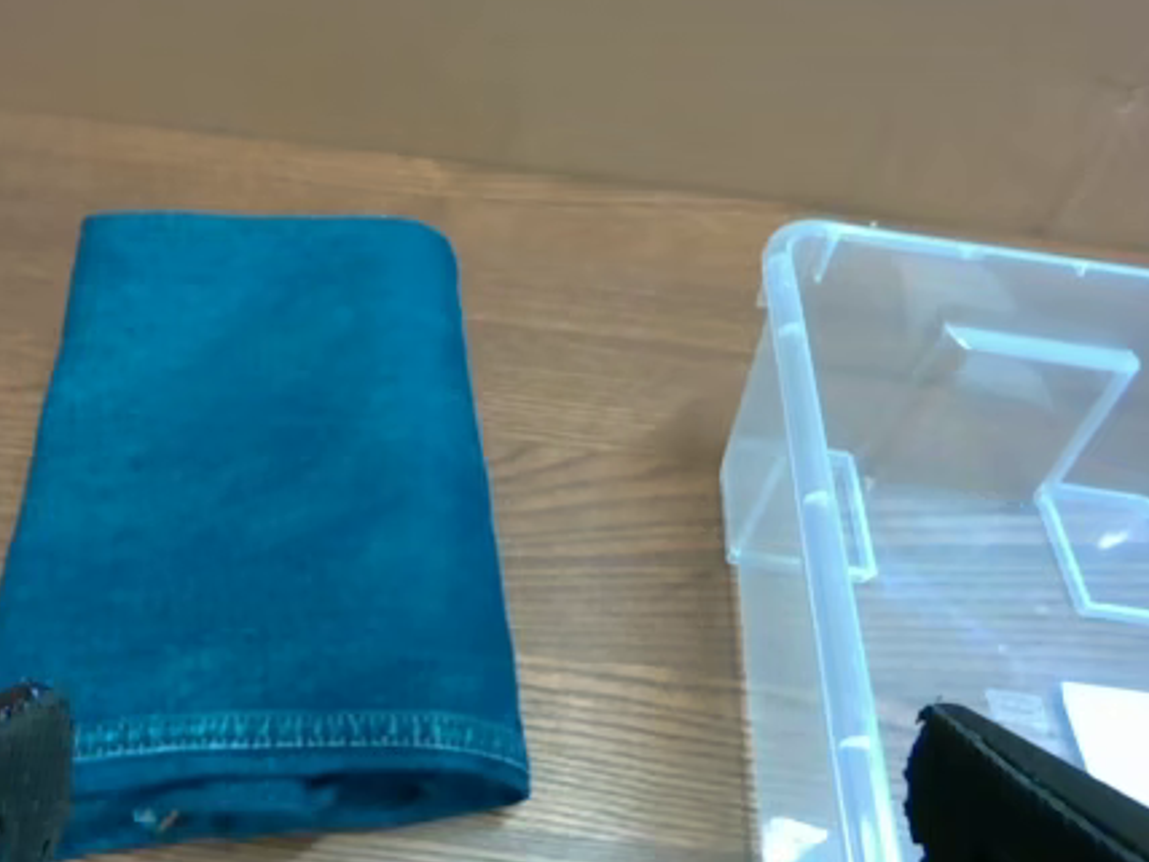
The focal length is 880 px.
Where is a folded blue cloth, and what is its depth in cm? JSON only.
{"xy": [269, 479], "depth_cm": 35.3}
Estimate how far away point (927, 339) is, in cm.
39.8
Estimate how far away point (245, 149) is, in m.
0.612
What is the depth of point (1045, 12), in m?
0.522
